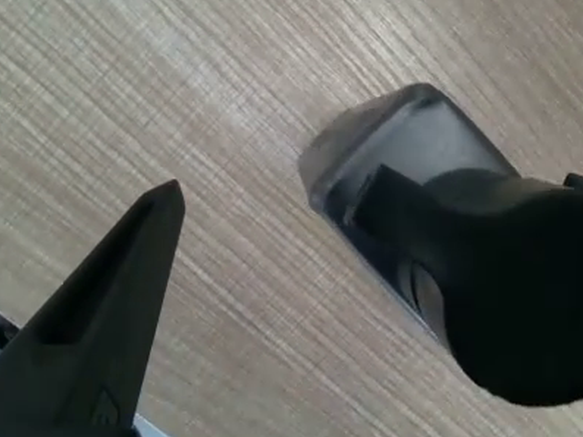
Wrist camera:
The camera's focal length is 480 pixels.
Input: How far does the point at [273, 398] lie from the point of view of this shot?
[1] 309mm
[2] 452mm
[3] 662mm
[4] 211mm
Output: 4
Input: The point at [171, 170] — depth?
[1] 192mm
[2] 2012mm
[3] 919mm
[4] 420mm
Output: 1
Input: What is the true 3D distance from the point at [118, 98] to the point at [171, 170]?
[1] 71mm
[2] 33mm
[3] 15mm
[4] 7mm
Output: 2
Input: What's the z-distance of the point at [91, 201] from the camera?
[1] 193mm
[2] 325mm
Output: 1
